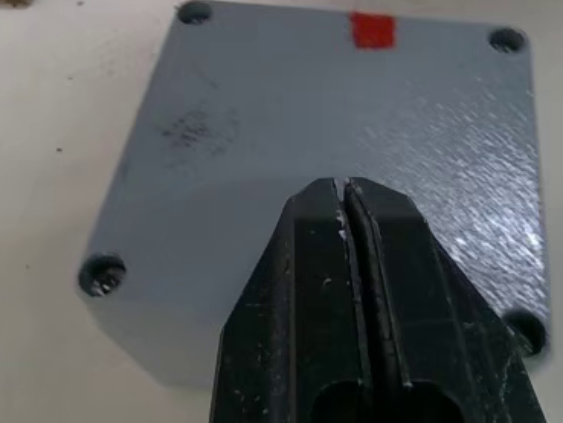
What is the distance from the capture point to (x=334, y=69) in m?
0.121

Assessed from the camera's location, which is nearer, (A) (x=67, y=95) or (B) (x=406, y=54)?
(B) (x=406, y=54)

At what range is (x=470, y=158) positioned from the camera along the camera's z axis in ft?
0.362

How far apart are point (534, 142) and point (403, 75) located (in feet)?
0.093

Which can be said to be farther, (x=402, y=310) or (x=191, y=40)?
(x=191, y=40)

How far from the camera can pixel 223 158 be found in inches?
4.41

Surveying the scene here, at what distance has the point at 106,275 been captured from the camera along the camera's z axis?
0.104 m

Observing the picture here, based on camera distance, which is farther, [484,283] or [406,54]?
[406,54]

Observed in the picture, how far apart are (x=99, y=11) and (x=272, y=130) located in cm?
13.0

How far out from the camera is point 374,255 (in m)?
0.074

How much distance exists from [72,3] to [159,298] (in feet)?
0.518

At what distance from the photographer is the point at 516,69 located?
0.390ft

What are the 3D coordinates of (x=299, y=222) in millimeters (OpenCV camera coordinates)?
(3, 1, 85)

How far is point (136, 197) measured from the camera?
0.359 feet

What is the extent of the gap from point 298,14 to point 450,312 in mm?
84

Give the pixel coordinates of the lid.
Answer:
[328,153]

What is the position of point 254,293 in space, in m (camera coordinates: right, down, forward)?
(-0.003, 0.009, 0.071)

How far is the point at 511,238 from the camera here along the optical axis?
10.2cm
